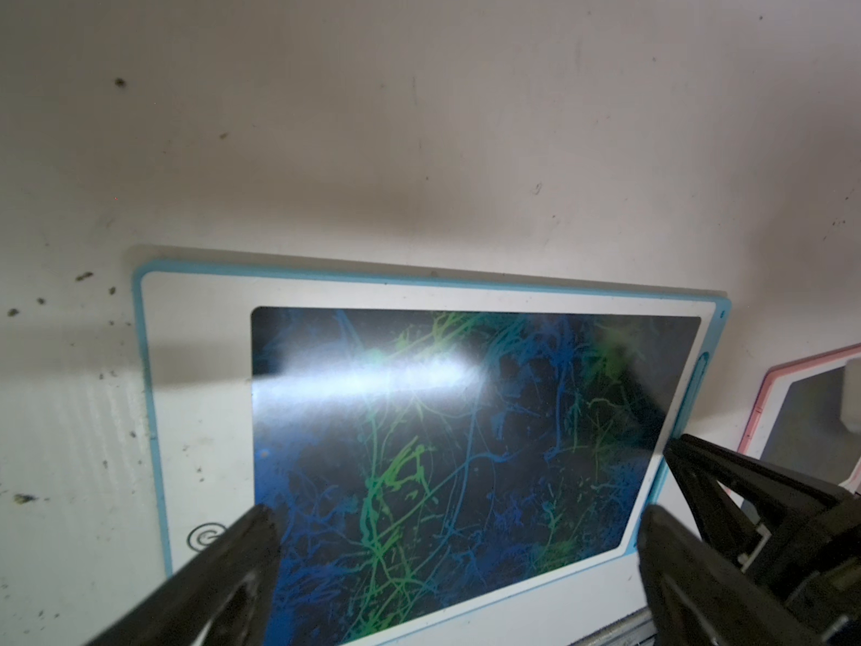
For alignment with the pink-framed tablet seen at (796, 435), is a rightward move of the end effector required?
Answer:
yes
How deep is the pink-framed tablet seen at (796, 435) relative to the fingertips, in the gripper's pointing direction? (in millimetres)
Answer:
195 mm forward.
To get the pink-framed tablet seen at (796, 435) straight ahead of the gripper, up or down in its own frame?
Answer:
Down.
